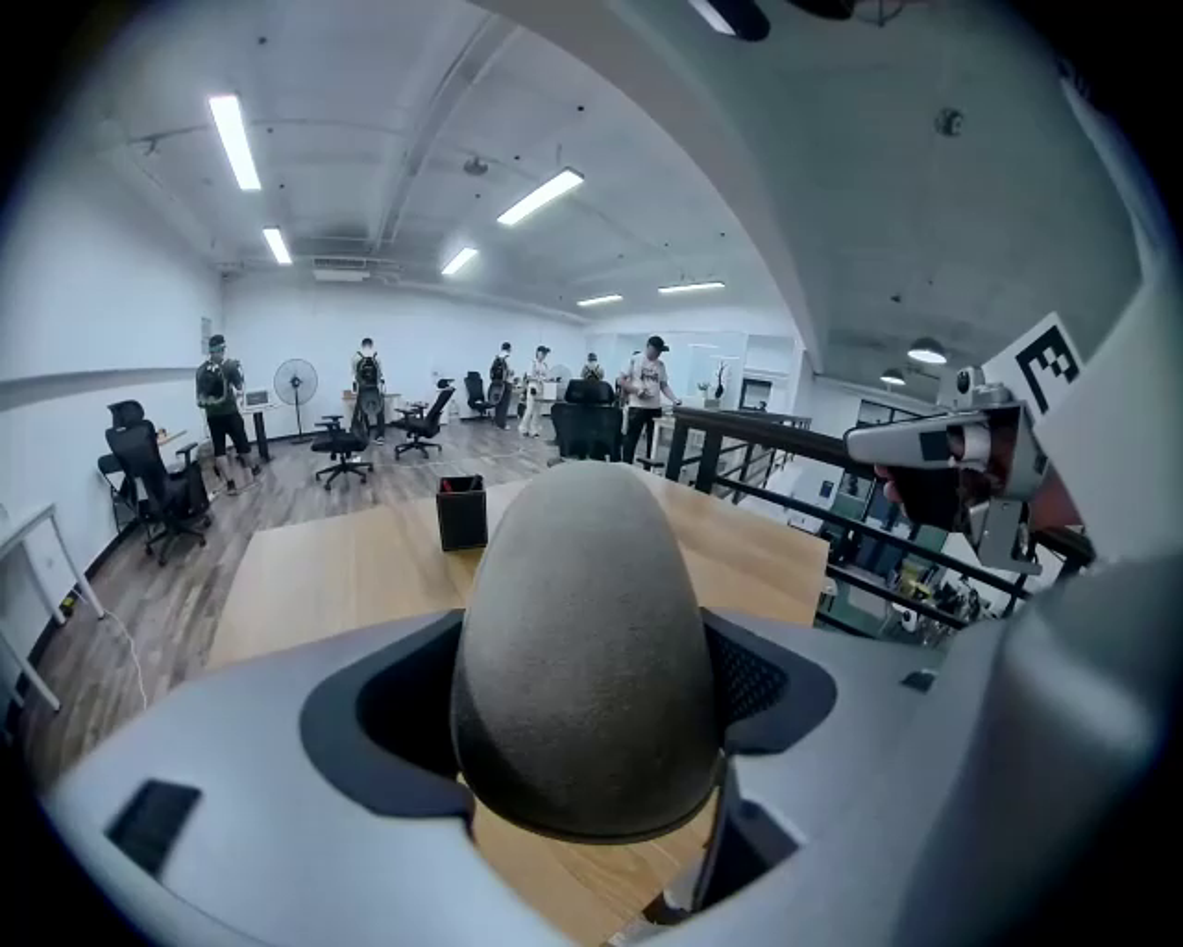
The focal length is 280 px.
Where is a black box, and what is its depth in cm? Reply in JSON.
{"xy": [463, 515], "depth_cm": 47.5}
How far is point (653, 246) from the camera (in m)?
3.955
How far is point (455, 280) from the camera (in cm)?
431.7
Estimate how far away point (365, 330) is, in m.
3.600
